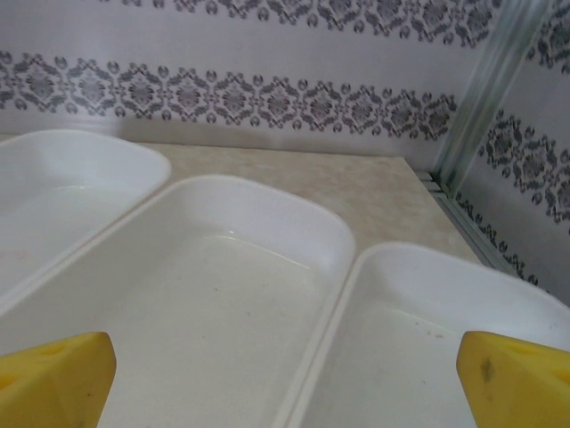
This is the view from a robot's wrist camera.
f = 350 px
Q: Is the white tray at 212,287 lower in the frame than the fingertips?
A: no
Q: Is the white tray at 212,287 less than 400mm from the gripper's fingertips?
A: yes
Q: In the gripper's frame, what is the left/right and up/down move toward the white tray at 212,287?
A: left by 61mm; down by 109mm
